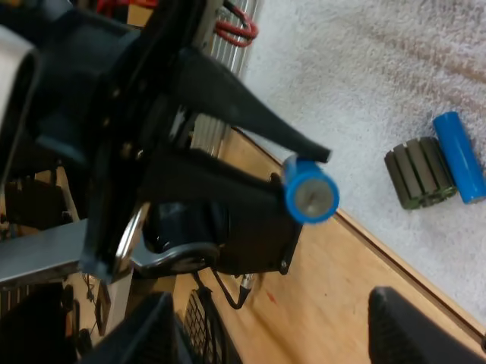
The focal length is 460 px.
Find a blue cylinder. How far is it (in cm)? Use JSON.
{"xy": [311, 191], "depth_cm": 17.3}
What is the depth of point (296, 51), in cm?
50.9
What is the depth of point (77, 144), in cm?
20.0
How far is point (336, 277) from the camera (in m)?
0.444
